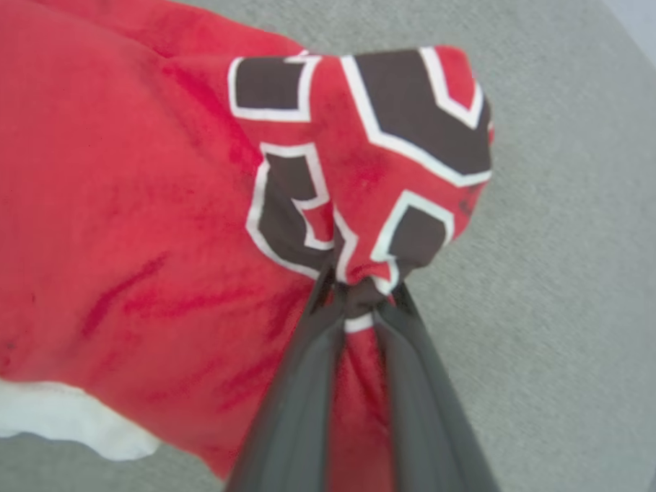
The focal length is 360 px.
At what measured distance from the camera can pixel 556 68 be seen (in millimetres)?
220

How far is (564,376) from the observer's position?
211 millimetres

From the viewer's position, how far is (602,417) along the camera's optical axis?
223 mm

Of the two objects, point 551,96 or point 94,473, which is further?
point 551,96

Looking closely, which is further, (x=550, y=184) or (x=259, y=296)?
(x=550, y=184)

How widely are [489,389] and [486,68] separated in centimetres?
18.8

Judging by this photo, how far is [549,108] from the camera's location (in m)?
0.215

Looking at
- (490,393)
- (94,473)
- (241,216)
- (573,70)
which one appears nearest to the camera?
(241,216)

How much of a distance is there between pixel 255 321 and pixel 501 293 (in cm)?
14.6

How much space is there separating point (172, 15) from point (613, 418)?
1.116 ft

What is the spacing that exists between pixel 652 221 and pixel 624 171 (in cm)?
4.8

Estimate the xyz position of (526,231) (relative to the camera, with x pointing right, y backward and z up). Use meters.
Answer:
(0.119, -0.202, 0.009)

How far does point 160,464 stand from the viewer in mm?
156

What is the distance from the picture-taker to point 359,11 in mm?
177

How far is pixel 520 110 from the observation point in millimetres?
206

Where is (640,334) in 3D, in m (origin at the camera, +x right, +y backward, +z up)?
(0.228, -0.236, -0.065)

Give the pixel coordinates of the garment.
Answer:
(75, 187)

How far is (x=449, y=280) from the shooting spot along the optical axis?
0.608ft
